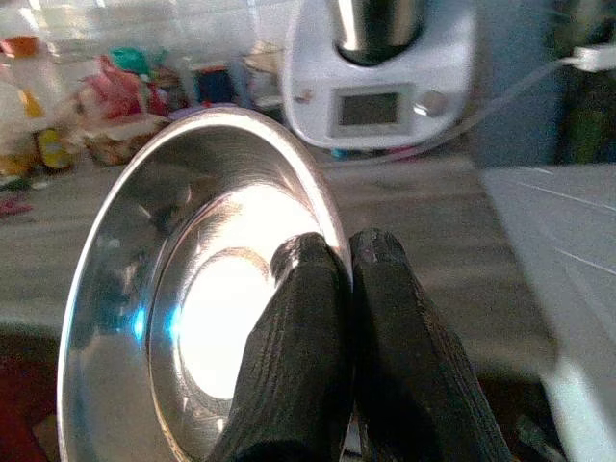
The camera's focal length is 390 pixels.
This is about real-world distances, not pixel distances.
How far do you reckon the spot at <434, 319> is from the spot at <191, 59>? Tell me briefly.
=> Looks like 36.3 in.
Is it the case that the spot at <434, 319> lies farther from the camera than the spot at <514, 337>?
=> No
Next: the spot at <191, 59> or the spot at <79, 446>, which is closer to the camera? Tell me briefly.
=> The spot at <79, 446> is the nearer one.
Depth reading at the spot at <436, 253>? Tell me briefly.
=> That's 12.5 in.
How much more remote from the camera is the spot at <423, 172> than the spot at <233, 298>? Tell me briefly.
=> About 13.1 in further away.
